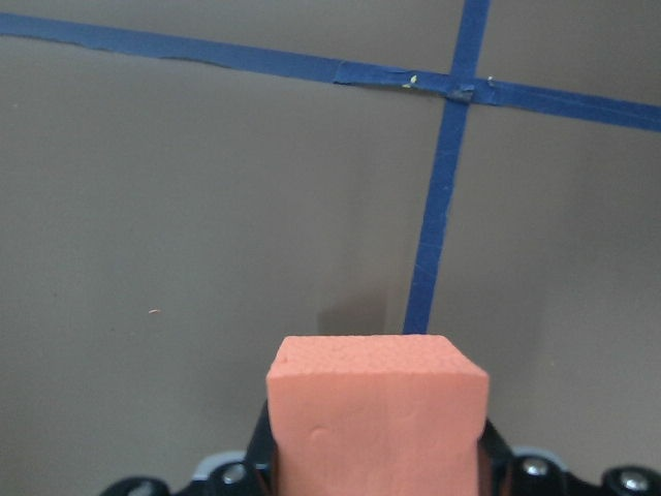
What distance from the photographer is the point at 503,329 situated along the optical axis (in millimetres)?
199

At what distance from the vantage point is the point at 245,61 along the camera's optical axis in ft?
0.637

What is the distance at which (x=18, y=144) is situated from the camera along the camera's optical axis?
0.662 feet

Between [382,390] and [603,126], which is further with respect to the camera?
[603,126]

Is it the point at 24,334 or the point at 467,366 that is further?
the point at 24,334

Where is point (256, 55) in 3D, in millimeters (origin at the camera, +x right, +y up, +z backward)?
(-30, 79, -194)

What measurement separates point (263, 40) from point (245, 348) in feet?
0.418

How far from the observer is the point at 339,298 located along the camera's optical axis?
0.201 m

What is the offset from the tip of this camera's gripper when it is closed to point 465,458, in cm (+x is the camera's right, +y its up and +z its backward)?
(2.2, 0.4, 3.8)

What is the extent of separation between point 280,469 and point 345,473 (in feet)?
0.055

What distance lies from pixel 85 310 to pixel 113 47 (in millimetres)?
111

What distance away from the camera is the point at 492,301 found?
0.649ft

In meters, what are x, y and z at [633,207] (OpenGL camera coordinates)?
(0.121, 0.017, -0.192)

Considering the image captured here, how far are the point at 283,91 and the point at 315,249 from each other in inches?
2.58

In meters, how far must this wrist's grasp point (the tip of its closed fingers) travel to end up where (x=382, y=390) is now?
0.045

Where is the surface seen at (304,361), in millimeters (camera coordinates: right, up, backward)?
(-8, -31, -132)

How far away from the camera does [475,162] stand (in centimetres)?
19.3

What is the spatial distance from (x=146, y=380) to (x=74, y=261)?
0.195 feet

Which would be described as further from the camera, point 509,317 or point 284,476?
point 509,317

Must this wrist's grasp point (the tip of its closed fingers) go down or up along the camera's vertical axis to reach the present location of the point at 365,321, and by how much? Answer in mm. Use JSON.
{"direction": "up", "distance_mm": 28}

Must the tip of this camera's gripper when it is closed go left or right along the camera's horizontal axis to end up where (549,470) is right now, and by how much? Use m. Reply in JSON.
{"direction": "right", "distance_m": 0.037}

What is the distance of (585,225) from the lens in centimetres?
19.3

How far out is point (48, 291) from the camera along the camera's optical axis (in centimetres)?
20.7

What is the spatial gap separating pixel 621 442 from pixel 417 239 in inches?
4.78

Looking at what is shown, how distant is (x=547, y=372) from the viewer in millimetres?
199
